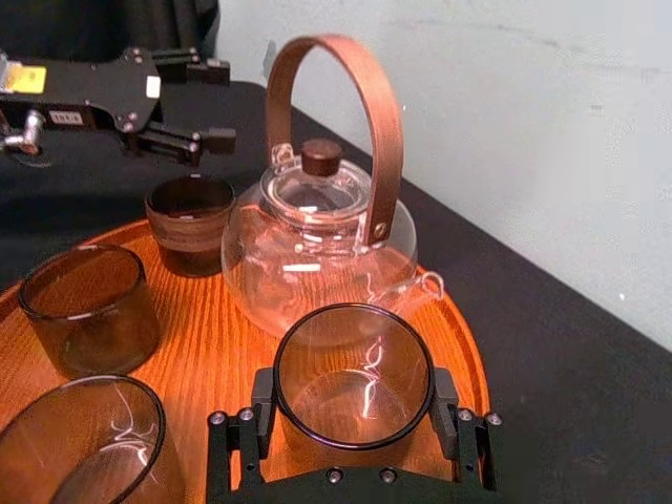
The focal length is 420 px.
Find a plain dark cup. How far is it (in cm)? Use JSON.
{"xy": [179, 225], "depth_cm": 30.2}
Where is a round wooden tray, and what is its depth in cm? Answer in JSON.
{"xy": [211, 352], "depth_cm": 28.0}
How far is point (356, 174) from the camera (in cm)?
28.5
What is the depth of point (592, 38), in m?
0.294
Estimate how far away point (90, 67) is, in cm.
29.2
